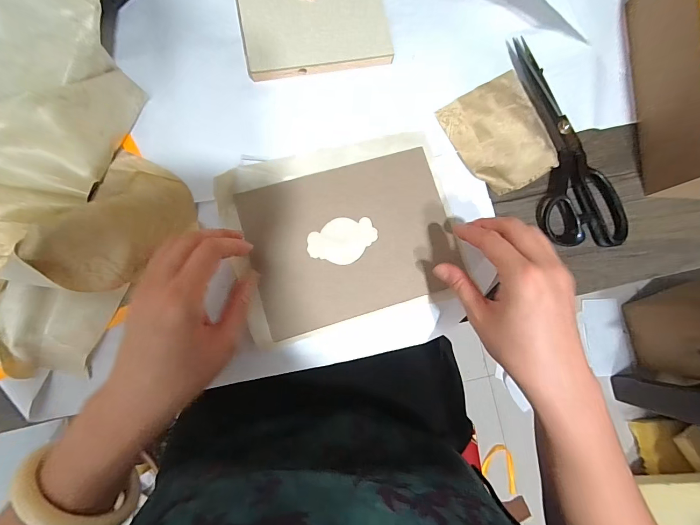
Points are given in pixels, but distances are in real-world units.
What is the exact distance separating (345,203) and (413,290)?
0.368 ft

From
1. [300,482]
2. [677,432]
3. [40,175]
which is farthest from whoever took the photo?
[677,432]

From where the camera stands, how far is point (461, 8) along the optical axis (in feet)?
1.28

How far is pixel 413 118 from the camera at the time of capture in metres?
0.37

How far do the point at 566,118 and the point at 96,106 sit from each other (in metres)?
0.46

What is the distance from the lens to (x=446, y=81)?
37.4 cm

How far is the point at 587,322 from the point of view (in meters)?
1.12

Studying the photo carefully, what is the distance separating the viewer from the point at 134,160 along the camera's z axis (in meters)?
0.33

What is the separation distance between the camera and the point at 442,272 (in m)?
0.30

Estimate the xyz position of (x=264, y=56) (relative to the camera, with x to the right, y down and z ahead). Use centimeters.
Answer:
(-8.9, -21.5, 35.5)

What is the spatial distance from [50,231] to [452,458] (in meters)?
0.40

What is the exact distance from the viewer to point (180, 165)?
34.2cm

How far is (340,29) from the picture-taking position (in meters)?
0.36

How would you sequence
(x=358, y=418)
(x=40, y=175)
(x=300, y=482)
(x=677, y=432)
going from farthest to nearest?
(x=677, y=432)
(x=358, y=418)
(x=40, y=175)
(x=300, y=482)

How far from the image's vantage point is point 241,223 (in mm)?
336

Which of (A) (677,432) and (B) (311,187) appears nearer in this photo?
(B) (311,187)

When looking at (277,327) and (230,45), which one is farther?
(230,45)

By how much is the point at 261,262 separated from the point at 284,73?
0.20 metres

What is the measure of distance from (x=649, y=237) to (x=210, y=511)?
47.4cm

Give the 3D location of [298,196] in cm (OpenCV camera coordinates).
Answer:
(-5.3, -6.8, 34.8)

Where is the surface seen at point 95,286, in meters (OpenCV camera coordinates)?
(-0.204, 0.020, 0.274)

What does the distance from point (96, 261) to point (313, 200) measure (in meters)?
0.19

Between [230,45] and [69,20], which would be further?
[230,45]
